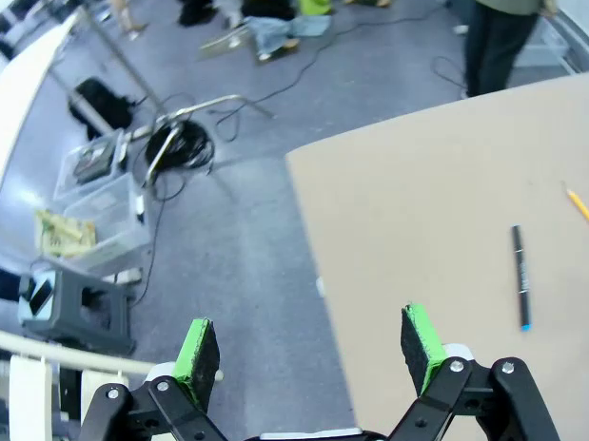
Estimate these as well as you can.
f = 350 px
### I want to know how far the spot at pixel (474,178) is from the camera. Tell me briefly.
In this image, the depth of the spot at pixel (474,178) is roughly 42.1 centimeters.

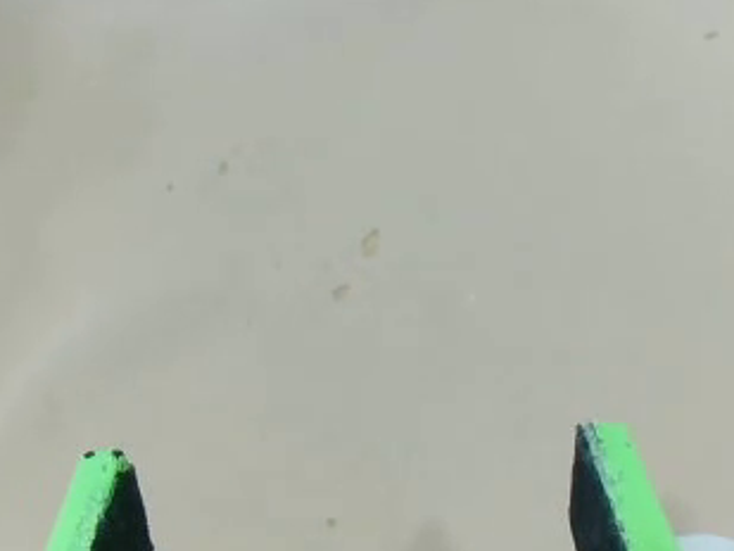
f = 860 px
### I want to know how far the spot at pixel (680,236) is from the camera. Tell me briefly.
In this image, the depth of the spot at pixel (680,236) is roughly 30.5 centimeters.

